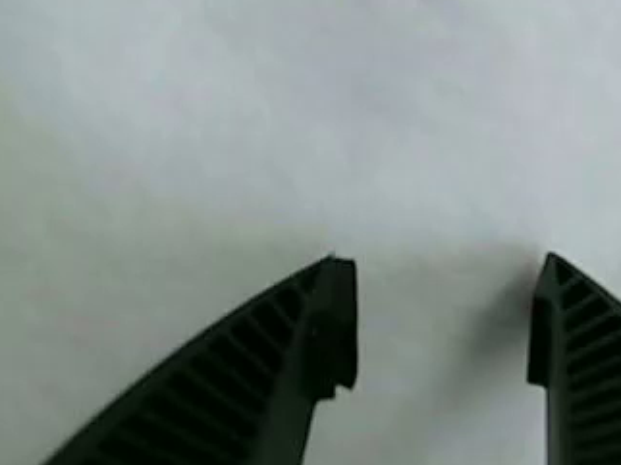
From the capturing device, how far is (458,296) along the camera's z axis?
152 millimetres

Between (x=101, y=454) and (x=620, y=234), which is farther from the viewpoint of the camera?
(x=620, y=234)

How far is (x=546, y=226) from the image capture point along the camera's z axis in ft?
0.488

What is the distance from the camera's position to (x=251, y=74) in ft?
0.478

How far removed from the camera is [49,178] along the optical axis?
0.151 m

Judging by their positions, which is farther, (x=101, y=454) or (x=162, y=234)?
(x=162, y=234)

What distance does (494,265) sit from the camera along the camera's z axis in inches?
5.92

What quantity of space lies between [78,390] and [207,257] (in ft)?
0.105

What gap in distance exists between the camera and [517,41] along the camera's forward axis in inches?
5.64

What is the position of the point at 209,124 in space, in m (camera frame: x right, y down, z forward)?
(-0.017, -0.018, 0.148)

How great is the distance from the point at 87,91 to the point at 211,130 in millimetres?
21

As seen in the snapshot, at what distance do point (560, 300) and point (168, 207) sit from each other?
67 mm

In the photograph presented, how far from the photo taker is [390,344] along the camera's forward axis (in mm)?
154

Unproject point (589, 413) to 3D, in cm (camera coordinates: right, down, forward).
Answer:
(3.0, 2.0, 9.6)

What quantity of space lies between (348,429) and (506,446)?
0.092ft

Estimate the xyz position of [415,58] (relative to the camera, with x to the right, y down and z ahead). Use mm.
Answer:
(18, -29, 144)

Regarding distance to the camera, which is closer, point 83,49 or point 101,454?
point 101,454

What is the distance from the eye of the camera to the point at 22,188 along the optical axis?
15.2cm

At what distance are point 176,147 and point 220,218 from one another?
0.046ft

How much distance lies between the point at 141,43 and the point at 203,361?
0.062 metres

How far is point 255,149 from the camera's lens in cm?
14.8
